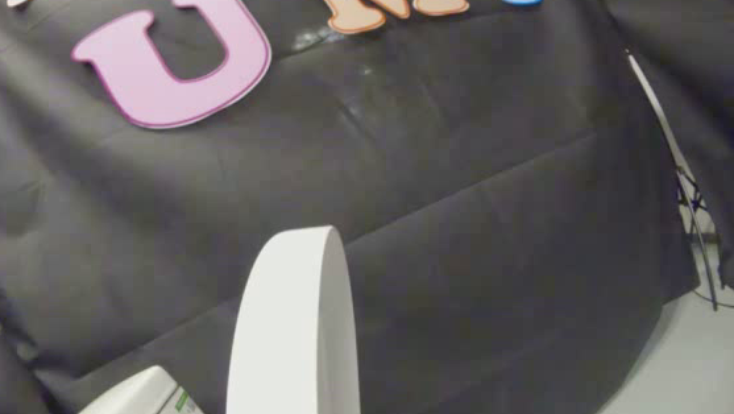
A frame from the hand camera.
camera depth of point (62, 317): 50.4 cm.
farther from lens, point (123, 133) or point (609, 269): Point (609, 269).
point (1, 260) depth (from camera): 49.0 cm.
